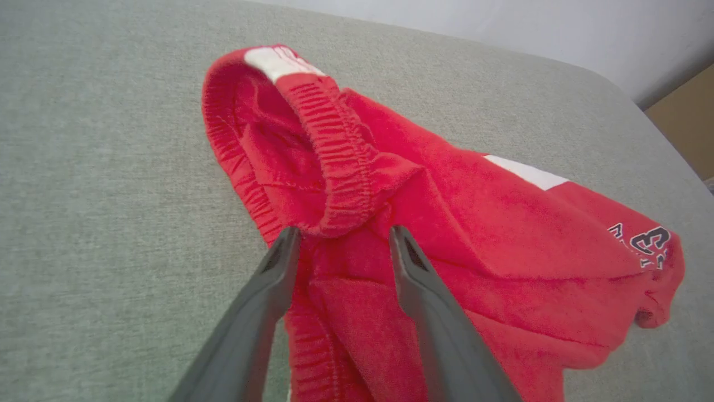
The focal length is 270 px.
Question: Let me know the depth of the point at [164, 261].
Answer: It's about 4.6 inches away.

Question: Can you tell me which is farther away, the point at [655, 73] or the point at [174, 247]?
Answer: The point at [655, 73] is farther.

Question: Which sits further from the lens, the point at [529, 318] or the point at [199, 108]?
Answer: The point at [199, 108].

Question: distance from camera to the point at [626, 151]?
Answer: The depth is 13.0 inches.

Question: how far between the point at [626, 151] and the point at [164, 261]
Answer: My estimate is 19.0 inches.

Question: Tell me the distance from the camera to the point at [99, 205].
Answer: Approximately 4.7 inches.

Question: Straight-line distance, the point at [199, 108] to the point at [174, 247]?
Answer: approx 3.5 inches

